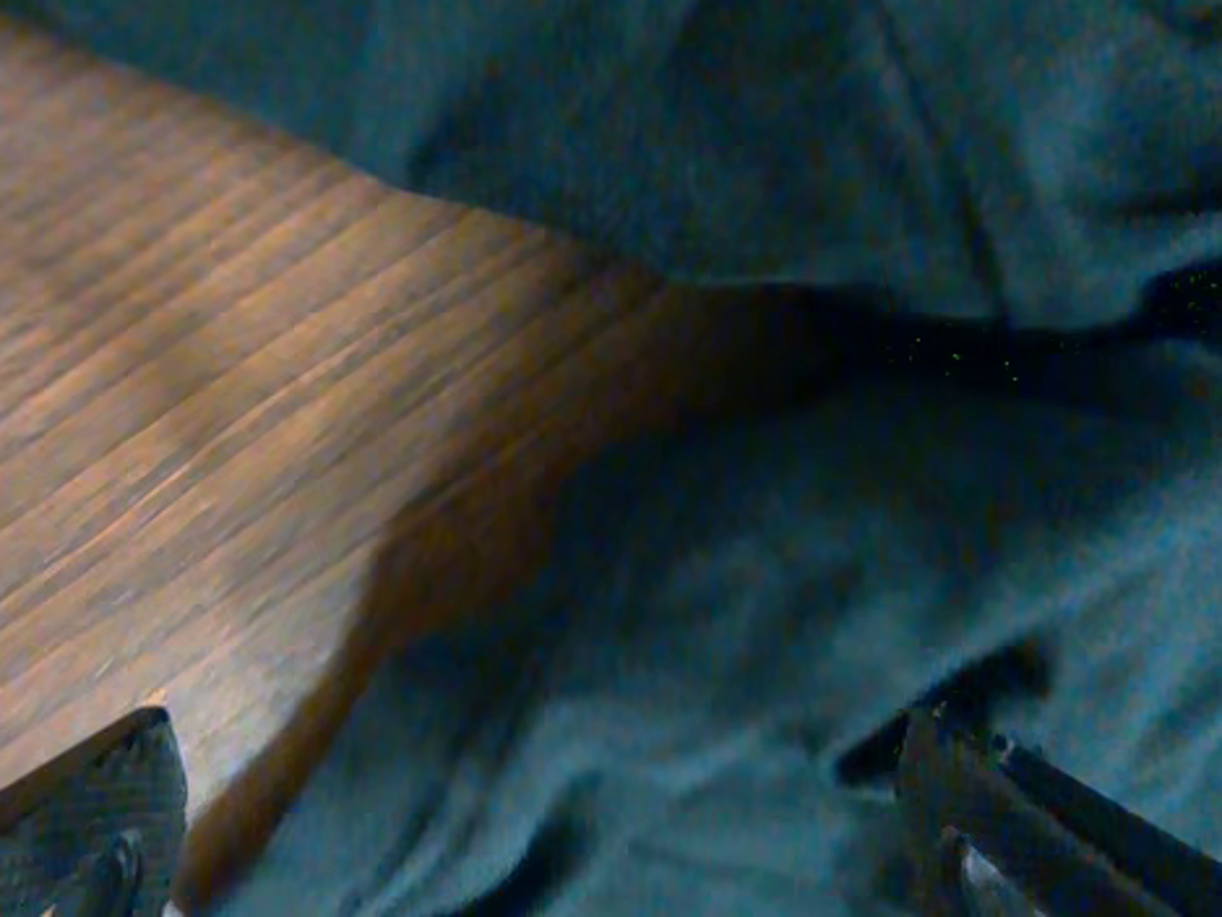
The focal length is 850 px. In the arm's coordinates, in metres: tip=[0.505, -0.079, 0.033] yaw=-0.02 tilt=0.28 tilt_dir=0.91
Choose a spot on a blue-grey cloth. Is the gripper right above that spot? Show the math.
Blue-grey cloth: pixel (1022, 157)
Where the gripper would land: (499, 611)
Offset right in the image ≈ 0.076 m
Offset up in the image ≈ 0.070 m
Image right, in the arm's axes = (cos(yaw), sin(yaw)) = (cos(-0.02), sin(-0.02)) = (1.000, -0.020)
Image up, in the arm's axes = (-sin(yaw), cos(yaw)) = (0.020, 1.000)
Move = offset right × image right + offset up × image up = 0.076 × (1.000, -0.020) + 0.070 × (0.020, 1.000) = (0.077, 0.068) m
Goal = tip + move = (0.505, -0.079) + (0.077, 0.068) = (0.582, -0.011) m
Distance to move = √(0.077² + 0.068²) = 0.103 m
Lined up (within 0.02 m)? 0.103 ≥ 0.02, so no
